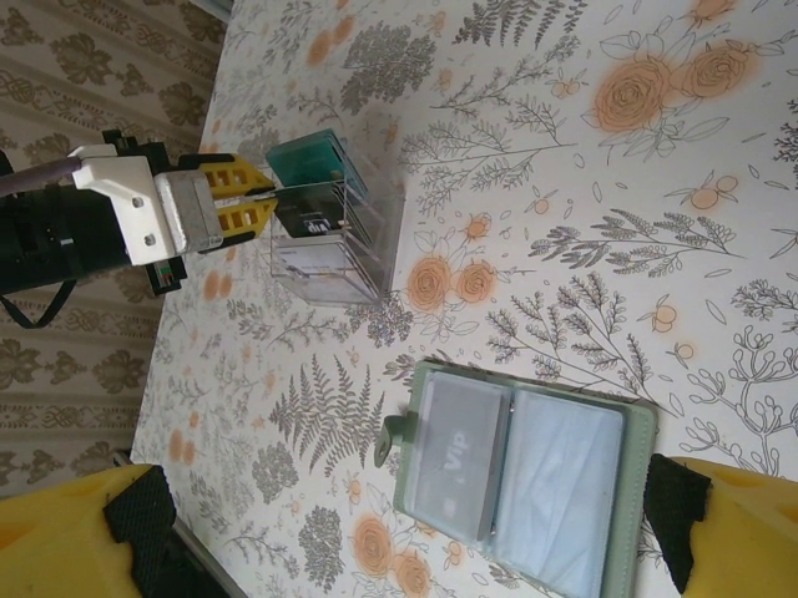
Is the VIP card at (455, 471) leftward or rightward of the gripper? Right.
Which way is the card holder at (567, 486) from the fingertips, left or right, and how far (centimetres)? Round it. Right 9 cm.
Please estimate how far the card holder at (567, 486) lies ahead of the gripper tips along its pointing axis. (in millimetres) Around 117 mm.
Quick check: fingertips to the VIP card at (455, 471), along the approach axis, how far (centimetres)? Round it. Around 16 cm.
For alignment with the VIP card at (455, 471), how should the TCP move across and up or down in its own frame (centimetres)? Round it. Right 3 cm, down 15 cm.
